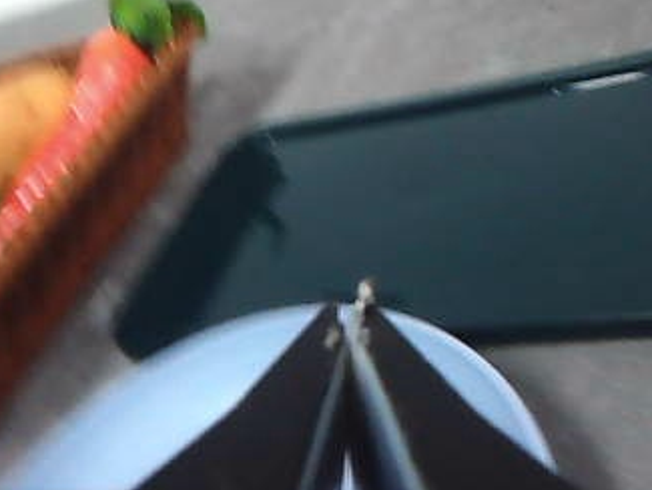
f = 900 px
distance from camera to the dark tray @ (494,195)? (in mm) ~361 millimetres
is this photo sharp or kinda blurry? pretty blurry
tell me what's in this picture a dark gripper reaches over a pale blue plate, with a dark tray behind it and a brown basket holding a red carrot-like thing and something orange on a grey surface.
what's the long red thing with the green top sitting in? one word basket
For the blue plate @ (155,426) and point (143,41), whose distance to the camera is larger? point (143,41)
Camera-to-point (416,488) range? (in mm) ~84 millimetres
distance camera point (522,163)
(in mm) ~368 millimetres
